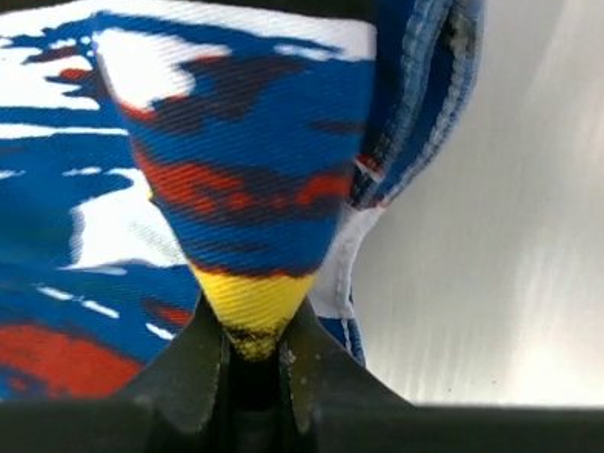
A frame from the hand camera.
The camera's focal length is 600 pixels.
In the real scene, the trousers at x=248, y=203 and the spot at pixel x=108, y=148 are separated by 8 centimetres, point to point.
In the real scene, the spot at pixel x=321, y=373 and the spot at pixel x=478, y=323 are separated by 11 centimetres, point to point.
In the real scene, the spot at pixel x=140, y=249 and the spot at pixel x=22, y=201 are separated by 4 centimetres, point to point.
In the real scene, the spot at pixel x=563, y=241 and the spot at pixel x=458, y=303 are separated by 3 centimetres, point to point.
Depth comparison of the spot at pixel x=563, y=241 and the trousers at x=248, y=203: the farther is the spot at pixel x=563, y=241.
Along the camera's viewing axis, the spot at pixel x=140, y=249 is 17 centimetres out.
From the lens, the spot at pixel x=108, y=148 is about 16 centimetres away.
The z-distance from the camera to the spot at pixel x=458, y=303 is 18 centimetres.
